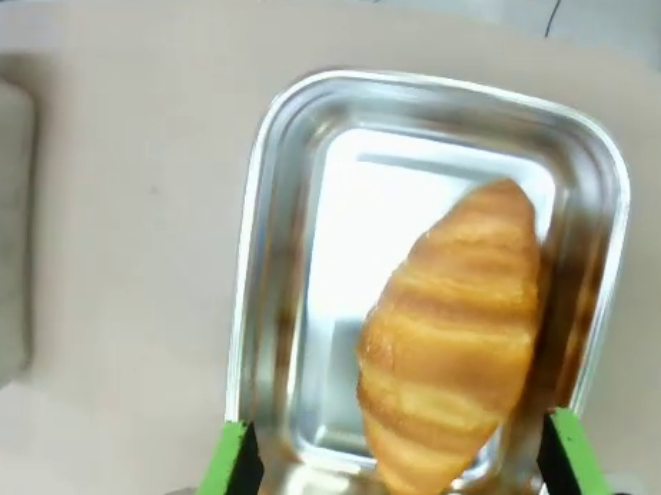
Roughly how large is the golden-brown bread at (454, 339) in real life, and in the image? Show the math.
True span ≈ 12.7 cm
Edge pixels: (376, 470), (533, 209)
Span in the image = √((533 − 376)² + (470 − 209)²) = 305 px
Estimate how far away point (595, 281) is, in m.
0.170
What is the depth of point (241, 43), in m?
0.208
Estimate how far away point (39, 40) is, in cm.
21.3
